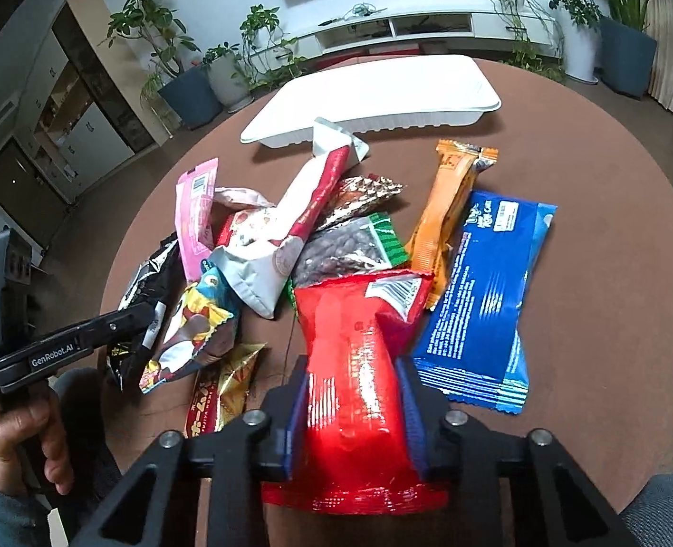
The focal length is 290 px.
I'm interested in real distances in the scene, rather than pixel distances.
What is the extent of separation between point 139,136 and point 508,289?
3321mm

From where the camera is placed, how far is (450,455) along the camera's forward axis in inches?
2.35

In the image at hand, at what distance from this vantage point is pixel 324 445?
7.7 centimetres

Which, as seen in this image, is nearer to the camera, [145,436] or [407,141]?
[145,436]

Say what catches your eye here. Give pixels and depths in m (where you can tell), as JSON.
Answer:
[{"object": "orange packet", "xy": [443, 216], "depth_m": 0.140}, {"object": "red packet", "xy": [358, 340], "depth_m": 0.101}, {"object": "white tray", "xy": [377, 98], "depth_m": 0.294}, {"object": "low white cabinet", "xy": [424, 26]}, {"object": "blue packet", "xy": [486, 302], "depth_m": 0.116}]

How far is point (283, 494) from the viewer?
0.246 ft

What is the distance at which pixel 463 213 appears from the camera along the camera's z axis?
14.9 cm

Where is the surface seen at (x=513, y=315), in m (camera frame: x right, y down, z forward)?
(0.076, 0.017, 0.108)

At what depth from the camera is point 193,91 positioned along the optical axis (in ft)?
5.667

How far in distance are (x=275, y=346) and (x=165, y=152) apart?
8.850ft

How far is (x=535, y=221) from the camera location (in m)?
0.125

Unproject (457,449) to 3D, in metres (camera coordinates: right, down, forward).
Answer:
(0.031, 0.046, 0.061)

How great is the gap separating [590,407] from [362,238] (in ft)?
0.498

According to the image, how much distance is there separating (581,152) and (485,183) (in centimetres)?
11.6

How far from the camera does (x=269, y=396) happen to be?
8.7 centimetres

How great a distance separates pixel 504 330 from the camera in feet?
0.354

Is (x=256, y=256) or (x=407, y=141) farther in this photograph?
(x=407, y=141)

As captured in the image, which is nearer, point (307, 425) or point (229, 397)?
point (307, 425)
